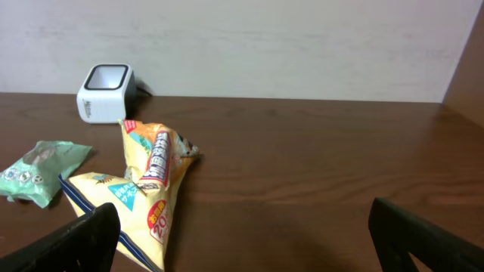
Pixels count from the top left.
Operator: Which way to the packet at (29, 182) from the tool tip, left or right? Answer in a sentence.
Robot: Horizontally, the packet at (29, 182) is offset from the gripper to the left.
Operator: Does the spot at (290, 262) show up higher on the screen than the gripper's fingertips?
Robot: No.
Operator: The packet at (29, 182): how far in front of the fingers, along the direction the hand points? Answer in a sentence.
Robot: Moving straight along its axis, the tool tip reaches the level of the packet at (29, 182) after 16.6 cm.
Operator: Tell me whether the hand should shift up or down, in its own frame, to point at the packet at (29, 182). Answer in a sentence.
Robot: In the gripper frame, the vertical direction toward the packet at (29, 182) is down.
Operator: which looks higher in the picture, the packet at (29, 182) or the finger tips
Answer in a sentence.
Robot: In the picture, the packet at (29, 182) appears higher than the finger tips.
